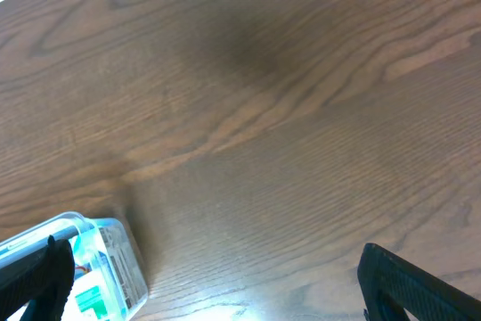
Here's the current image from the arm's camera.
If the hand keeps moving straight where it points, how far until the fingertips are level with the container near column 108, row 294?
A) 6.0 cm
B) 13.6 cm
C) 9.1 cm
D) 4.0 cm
B)
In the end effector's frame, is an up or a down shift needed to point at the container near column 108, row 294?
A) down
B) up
A)
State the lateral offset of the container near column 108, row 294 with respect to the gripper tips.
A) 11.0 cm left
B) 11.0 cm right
A)
